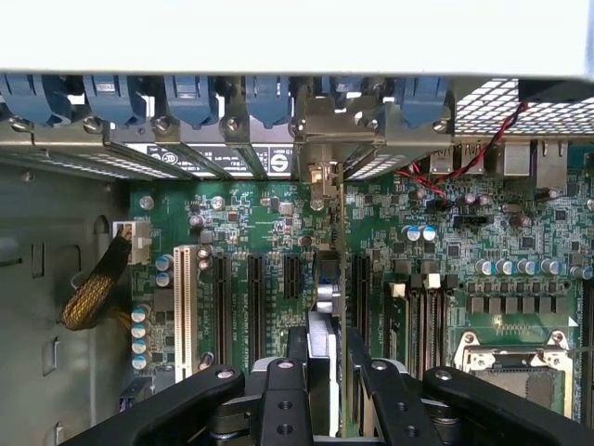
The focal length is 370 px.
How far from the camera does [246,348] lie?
21.7cm

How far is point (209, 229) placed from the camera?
0.216 meters

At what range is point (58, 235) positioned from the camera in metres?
0.161

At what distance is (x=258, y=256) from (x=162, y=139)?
11.3 cm

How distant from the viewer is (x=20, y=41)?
62mm

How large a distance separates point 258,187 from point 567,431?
174mm

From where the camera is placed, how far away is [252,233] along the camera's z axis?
216 millimetres

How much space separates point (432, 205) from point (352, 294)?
69 mm

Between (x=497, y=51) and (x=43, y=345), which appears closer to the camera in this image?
(x=497, y=51)

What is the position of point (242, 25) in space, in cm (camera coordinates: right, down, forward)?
(-0.9, -3.5, 6.4)

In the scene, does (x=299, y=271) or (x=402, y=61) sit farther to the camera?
(x=299, y=271)

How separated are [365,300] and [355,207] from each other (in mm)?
55

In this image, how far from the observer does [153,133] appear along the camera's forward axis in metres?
0.107

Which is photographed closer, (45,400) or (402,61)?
(402,61)

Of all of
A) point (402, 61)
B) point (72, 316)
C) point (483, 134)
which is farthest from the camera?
point (483, 134)

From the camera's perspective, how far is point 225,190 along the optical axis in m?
0.215

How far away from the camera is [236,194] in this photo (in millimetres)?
216

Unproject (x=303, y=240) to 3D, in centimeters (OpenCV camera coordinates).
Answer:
(0.5, 0.8, 21.6)

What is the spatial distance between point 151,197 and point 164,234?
0.023m

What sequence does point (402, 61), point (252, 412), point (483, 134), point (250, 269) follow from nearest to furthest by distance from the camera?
point (402, 61), point (252, 412), point (483, 134), point (250, 269)

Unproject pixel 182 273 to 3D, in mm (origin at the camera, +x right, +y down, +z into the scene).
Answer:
(-64, 26, 204)

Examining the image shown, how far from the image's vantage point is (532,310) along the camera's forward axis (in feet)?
0.703
